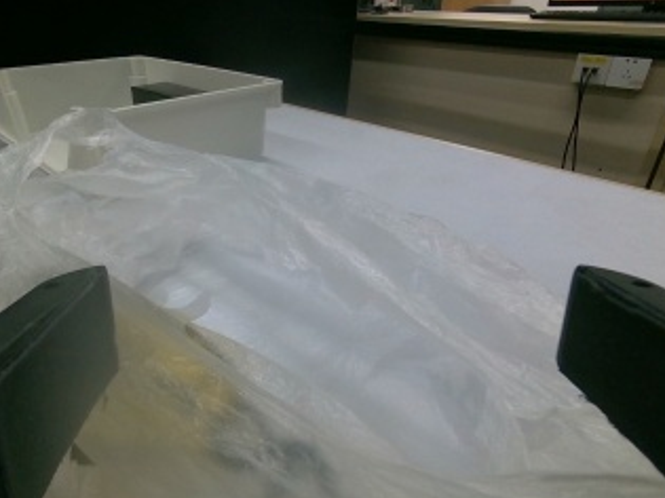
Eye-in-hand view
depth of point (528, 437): 19.4cm.
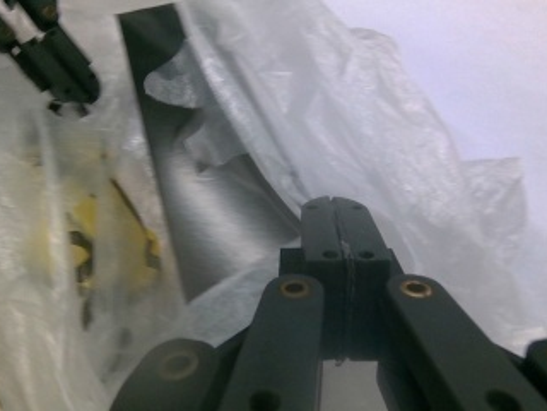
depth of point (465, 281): 16.1cm.
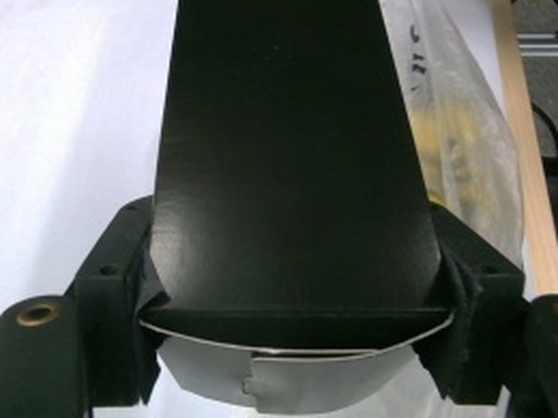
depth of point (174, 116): 10.4cm.
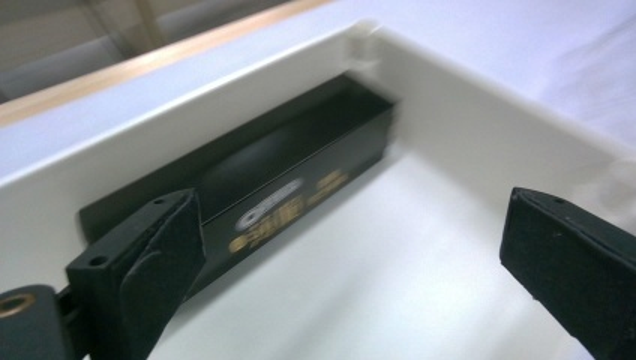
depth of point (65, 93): 31.6cm.
